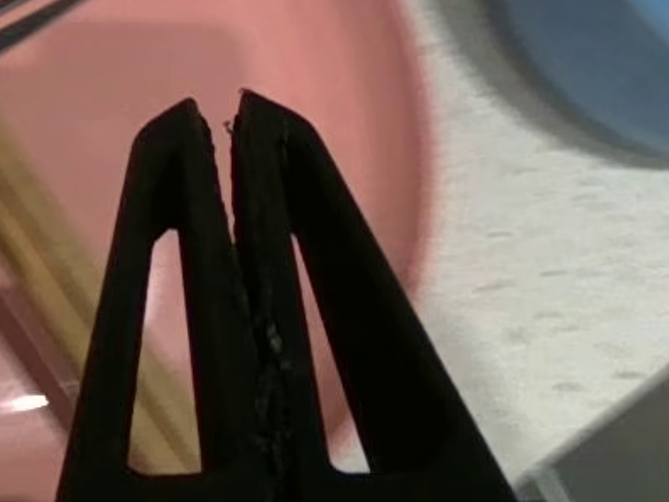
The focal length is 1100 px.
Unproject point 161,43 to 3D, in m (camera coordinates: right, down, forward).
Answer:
(-0.042, -0.050, 0.257)

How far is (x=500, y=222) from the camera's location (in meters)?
0.290

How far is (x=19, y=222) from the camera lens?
0.686 feet

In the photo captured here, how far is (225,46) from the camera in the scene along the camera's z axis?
0.863ft

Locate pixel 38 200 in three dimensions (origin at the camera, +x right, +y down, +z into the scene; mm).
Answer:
(-59, -10, 210)

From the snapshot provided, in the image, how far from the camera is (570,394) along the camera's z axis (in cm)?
28.5

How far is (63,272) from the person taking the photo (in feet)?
0.680

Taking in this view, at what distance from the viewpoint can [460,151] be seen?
0.291 meters

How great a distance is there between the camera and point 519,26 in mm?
289

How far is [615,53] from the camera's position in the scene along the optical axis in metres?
0.273

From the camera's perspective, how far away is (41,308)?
209 millimetres
